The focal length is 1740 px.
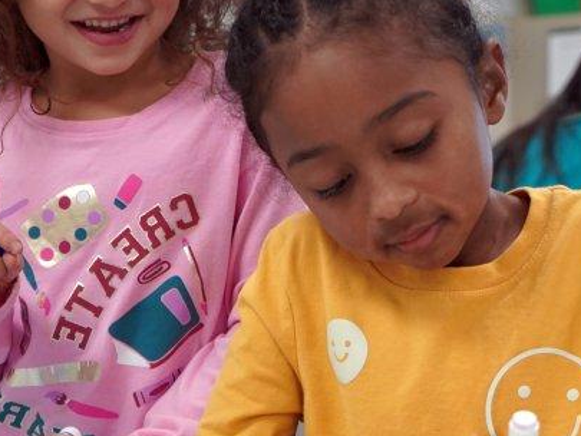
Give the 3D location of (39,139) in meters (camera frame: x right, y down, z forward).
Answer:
(-0.22, -0.07, 1.55)

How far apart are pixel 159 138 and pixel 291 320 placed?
32 centimetres

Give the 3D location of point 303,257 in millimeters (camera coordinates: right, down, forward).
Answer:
(10, 29, 1282)

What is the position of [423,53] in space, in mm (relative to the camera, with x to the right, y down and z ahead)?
(90, -111, 1173)

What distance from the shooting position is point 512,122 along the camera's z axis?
6.74m

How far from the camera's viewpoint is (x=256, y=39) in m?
1.22

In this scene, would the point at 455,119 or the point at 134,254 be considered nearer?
the point at 455,119

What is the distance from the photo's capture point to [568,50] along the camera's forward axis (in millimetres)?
6349

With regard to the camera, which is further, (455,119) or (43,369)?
(43,369)

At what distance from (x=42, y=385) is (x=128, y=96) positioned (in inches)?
10.5

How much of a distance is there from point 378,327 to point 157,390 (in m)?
0.32

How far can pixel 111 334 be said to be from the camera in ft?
4.90

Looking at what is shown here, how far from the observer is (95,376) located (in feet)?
4.93

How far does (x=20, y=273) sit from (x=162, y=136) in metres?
0.18

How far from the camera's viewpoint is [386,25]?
117 cm

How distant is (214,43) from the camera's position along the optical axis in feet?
5.19

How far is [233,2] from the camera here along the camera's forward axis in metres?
1.60

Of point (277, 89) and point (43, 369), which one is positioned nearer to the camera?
point (277, 89)

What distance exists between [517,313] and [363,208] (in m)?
0.15

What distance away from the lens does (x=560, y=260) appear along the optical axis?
4.04 ft
